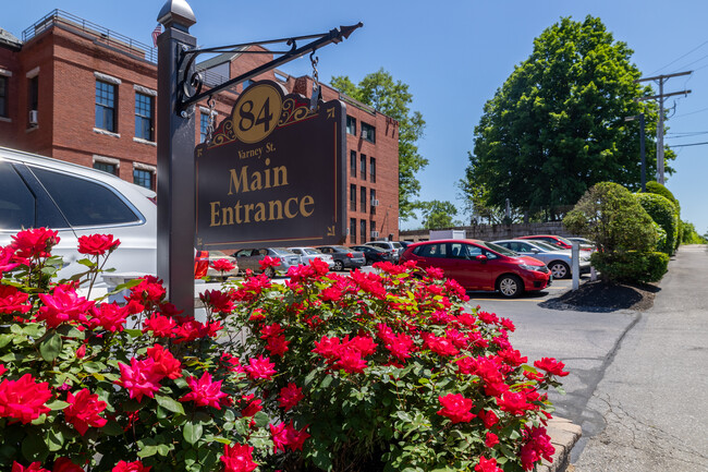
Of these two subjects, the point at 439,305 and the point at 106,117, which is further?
the point at 106,117

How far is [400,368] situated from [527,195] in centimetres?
3542

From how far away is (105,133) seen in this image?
20.2 meters

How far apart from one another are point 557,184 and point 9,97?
110 ft

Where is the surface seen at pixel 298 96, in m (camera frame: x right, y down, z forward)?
(-0.30, -0.75, 2.30)

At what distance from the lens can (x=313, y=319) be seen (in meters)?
2.16

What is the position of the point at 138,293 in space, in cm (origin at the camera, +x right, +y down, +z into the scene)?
(-87, 23, 172)

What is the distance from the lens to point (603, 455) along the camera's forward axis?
3.08 m

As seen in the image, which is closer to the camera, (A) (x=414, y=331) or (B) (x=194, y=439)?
(B) (x=194, y=439)

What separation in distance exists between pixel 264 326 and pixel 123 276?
3.64 ft

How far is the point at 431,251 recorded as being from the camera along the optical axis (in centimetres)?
1252

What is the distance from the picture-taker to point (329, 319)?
7.27 ft

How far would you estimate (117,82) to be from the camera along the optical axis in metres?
20.8

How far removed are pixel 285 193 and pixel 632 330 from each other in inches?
292

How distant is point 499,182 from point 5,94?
32609 millimetres

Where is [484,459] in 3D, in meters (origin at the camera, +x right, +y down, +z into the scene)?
(0.48, 0.82, 1.57)

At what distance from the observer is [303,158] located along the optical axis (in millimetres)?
2201

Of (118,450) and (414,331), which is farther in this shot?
(414,331)

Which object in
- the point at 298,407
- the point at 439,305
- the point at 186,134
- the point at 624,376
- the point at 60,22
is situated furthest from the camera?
the point at 60,22

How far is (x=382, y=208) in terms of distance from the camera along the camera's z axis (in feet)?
132

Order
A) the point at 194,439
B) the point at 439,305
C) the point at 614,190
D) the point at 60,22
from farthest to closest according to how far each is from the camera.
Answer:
the point at 60,22 → the point at 614,190 → the point at 439,305 → the point at 194,439

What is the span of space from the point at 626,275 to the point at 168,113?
37.7 ft

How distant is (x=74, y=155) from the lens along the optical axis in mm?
19312
